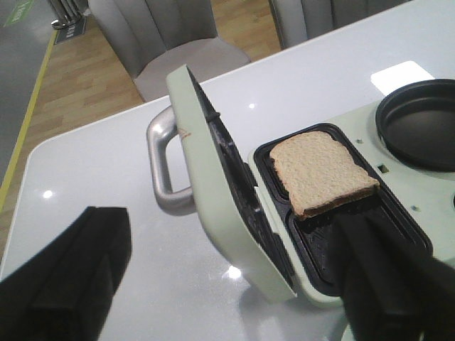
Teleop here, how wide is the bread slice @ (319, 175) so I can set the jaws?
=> 96 mm
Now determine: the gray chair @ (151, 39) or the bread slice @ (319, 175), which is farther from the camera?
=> the gray chair
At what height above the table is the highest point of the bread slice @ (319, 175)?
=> 77 mm
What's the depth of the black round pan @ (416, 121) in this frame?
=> 498 mm
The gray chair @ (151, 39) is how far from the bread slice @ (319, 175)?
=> 1303 mm
